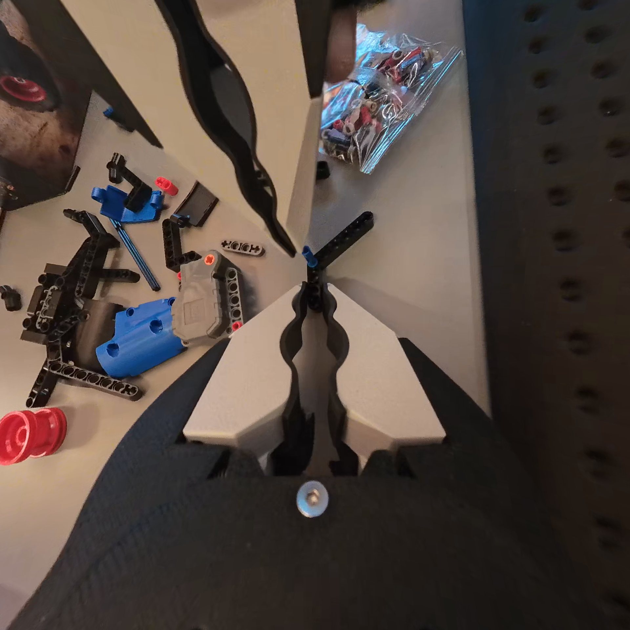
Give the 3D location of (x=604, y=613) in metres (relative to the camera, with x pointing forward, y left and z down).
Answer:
(0.086, -0.094, 0.097)

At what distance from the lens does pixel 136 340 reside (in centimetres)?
15.9

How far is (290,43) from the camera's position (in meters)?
0.07

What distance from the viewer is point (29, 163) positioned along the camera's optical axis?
0.20m

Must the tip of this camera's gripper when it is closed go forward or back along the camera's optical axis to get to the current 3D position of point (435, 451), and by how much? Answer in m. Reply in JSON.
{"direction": "back", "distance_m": 0.091}

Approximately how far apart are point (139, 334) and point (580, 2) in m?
0.29

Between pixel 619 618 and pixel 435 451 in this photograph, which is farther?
pixel 619 618

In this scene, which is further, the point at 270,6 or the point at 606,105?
the point at 606,105

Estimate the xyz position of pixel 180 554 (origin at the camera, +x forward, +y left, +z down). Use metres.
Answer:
(0.042, 0.022, 0.038)

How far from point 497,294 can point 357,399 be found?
0.314 feet

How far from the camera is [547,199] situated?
4.65 inches

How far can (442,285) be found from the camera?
140 millimetres

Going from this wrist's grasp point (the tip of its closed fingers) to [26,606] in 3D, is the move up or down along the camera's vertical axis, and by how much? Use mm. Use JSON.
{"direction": "down", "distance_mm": 60}

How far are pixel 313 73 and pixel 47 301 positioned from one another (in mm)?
229

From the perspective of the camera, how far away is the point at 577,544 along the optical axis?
0.302 feet

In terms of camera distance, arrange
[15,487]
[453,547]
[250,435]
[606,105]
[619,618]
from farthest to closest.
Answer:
1. [15,487]
2. [606,105]
3. [619,618]
4. [250,435]
5. [453,547]

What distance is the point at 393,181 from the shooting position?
159 mm

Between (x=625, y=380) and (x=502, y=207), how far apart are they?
85mm

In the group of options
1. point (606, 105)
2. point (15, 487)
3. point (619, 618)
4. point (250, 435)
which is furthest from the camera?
point (15, 487)

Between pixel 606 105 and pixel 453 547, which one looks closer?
pixel 453 547

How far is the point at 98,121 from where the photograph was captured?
0.24 m

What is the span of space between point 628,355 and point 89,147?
383 mm

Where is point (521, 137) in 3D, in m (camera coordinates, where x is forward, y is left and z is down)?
(0.127, -0.100, -0.085)

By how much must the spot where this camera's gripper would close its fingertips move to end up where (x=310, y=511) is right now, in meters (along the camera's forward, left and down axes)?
(-0.101, 0.001, 0.053)

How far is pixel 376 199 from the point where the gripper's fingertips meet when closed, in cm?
6.6

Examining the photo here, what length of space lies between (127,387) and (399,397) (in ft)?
0.55

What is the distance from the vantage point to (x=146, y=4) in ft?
0.22
